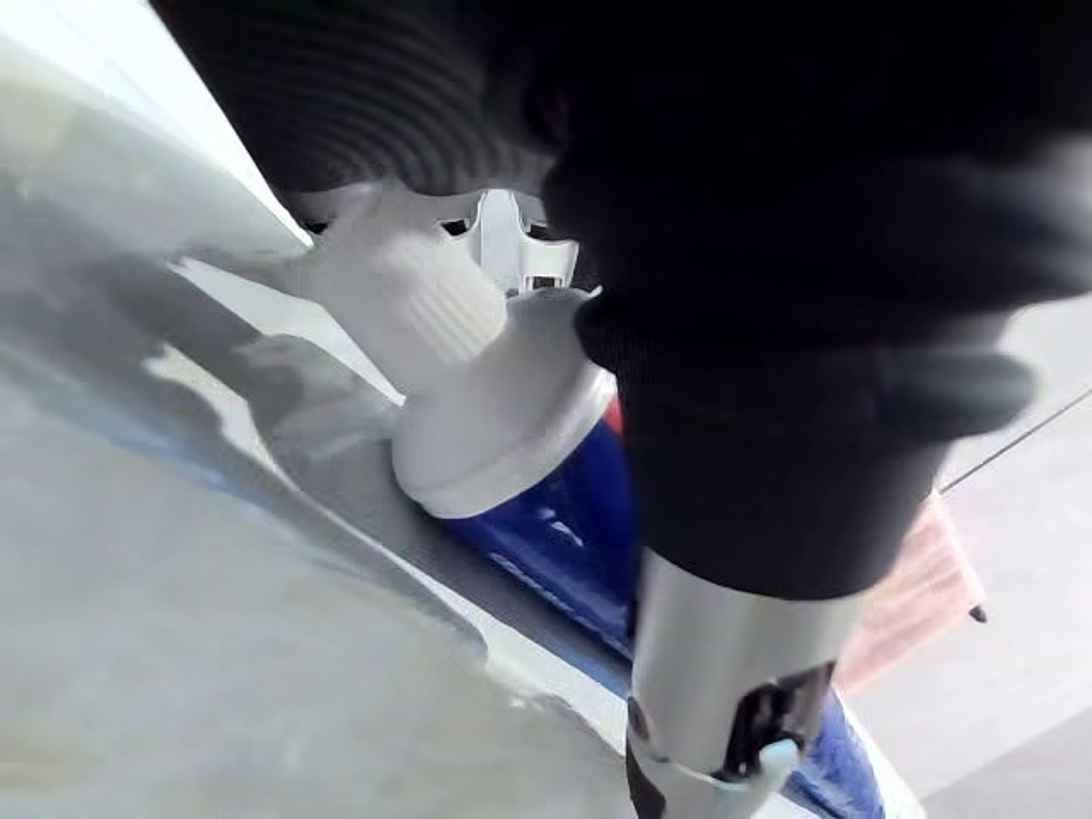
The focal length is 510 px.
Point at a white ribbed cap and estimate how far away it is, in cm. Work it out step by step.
Pixel: (412, 297)
Edges: (336, 218), (471, 358)
Size in pixels = sqrt((471 - 336)^2 + (358 - 218)^2) = 194 px
Actual size: about 3.1 cm
Distance = focal length * actual size / size in pixels = 510 * 3.1 / 194 = 8.1 cm
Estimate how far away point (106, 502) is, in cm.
7.9
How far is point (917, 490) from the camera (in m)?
0.061
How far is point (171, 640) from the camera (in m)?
0.077
